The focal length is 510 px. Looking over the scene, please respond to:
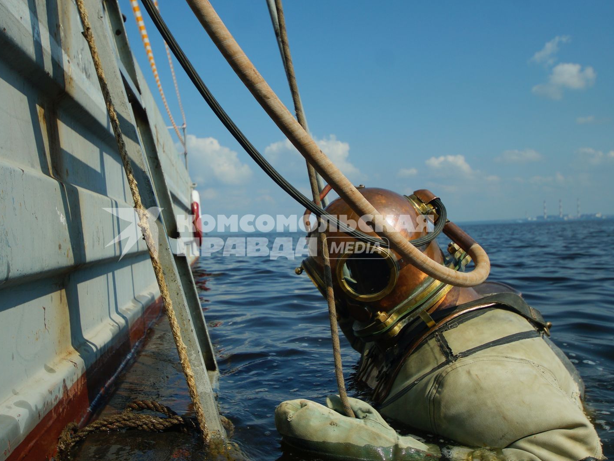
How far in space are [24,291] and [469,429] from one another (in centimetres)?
192

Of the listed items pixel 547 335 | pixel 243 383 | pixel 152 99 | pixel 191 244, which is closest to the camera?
pixel 547 335

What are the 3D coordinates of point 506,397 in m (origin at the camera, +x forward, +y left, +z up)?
(2.15, -0.81, -0.68)

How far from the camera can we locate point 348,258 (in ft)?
8.76

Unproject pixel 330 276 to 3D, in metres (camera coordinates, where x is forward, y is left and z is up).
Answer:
(2.33, -0.10, -0.21)

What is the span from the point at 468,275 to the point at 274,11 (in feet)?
5.45

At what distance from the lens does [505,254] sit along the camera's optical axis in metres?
18.2

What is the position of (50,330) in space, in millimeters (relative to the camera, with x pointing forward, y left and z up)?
(2213, 1165, -456)

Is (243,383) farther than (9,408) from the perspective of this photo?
Yes

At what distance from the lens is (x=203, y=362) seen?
2.33m

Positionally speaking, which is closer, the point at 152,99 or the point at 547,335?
the point at 547,335

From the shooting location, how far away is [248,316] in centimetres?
656

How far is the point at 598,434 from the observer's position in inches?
117

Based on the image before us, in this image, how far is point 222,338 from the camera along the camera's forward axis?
5.27 m

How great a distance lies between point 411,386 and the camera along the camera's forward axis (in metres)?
2.49

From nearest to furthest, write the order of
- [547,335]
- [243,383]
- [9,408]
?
[9,408] → [547,335] → [243,383]

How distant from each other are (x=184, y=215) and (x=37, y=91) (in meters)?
9.27

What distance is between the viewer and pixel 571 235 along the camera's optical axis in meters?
38.0

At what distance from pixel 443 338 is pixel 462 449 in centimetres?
50

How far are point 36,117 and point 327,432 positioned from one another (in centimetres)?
196

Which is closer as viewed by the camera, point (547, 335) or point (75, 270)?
point (75, 270)

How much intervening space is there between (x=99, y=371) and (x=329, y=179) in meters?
1.82

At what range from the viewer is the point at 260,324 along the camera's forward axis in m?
6.06
